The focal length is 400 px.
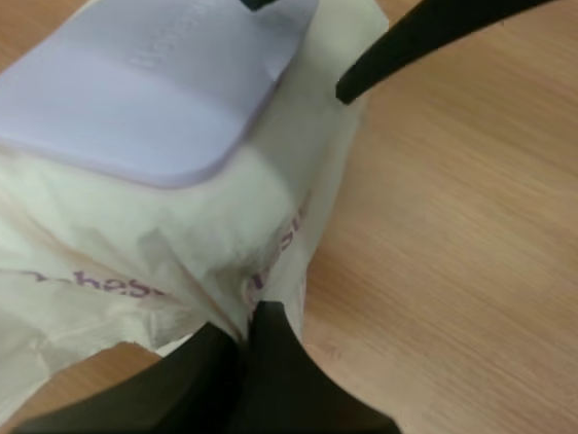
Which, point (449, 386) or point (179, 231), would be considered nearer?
point (179, 231)

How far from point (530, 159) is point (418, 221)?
83 millimetres

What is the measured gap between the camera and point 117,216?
112 mm

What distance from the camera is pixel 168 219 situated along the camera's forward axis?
0.363 ft

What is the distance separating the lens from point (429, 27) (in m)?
0.09

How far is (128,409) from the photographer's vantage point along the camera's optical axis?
0.201ft

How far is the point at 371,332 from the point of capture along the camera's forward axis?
0.18 meters

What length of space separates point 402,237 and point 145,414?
0.17 meters

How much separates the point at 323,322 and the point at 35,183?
12.8 cm

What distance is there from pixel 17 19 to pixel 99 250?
257 millimetres

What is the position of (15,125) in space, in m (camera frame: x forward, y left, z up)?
(0.114, 0.078, 0.026)

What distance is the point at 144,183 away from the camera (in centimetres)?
11.3

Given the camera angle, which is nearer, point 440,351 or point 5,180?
point 5,180

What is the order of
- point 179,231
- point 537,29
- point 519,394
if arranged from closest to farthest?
point 179,231, point 519,394, point 537,29

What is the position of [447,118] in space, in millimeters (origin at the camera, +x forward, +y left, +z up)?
(233, -94, 58)

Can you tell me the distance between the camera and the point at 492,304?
0.19m

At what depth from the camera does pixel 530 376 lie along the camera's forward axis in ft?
0.59
